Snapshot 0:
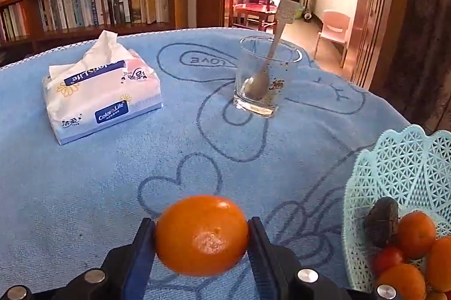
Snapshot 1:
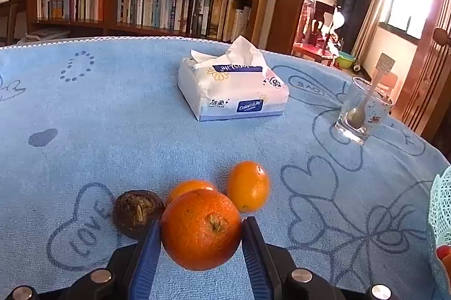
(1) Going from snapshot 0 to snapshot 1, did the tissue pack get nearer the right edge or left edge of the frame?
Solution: right edge
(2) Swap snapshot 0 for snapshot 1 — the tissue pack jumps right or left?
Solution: right
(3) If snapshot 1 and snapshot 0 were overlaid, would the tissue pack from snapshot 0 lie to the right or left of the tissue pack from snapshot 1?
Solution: left
